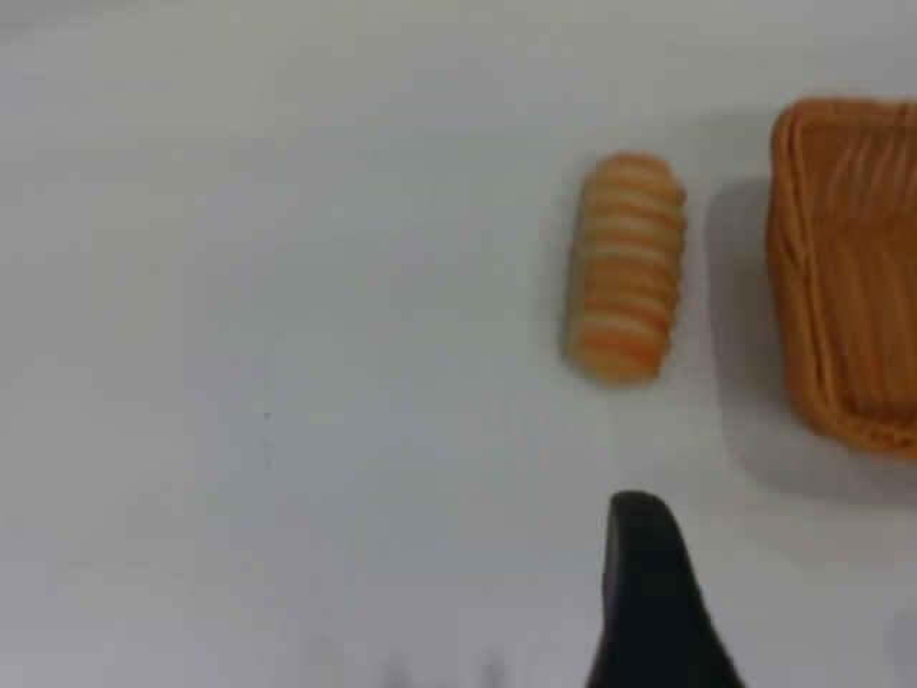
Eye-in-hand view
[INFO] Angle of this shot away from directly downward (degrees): 22
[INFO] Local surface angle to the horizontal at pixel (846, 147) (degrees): 79
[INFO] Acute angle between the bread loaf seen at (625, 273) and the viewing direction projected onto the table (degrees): 7
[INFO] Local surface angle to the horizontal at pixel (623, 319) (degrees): 5
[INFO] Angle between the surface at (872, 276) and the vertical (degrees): 88
